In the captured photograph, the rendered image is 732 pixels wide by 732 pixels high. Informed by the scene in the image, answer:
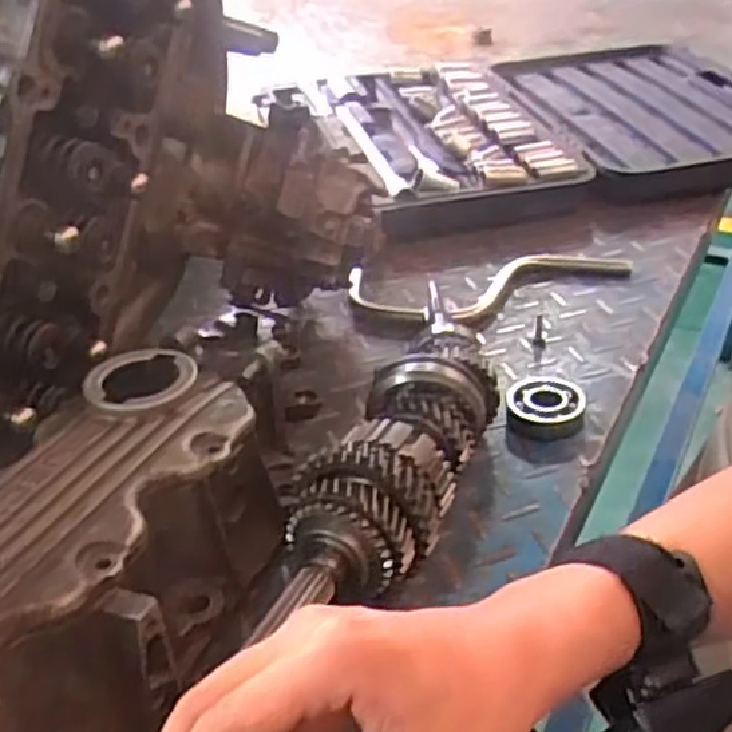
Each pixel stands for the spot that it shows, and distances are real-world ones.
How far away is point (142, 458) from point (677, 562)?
246 millimetres

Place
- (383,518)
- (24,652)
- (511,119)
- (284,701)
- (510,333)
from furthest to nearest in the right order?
(511,119), (510,333), (383,518), (24,652), (284,701)

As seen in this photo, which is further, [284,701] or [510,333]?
[510,333]

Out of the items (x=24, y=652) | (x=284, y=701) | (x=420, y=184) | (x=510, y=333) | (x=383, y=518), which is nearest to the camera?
(x=284, y=701)

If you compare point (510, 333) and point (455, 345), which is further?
point (510, 333)

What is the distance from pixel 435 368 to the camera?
540mm

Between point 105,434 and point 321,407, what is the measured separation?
0.644 ft

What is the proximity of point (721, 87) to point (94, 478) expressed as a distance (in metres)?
0.96

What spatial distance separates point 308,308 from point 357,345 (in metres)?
0.08

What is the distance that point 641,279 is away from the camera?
768 millimetres

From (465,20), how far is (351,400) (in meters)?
1.06

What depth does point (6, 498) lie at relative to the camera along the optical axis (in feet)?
1.36

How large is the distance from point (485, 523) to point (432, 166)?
0.46 meters

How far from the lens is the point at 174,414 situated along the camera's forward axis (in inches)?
18.41

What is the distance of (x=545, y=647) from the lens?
0.32 metres

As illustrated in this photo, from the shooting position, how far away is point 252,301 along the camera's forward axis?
714 millimetres

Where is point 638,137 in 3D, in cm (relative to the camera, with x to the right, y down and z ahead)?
(29.6, -24.7, 98.6)

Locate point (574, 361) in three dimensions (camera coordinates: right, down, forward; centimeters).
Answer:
(15.4, -0.3, 66.7)

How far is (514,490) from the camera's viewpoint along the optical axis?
0.54 m

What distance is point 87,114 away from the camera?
0.49 m

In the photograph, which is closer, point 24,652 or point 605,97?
point 24,652

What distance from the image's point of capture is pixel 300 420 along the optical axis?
618 mm

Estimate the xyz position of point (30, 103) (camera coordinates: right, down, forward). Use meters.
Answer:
(-0.157, -0.123, 0.451)
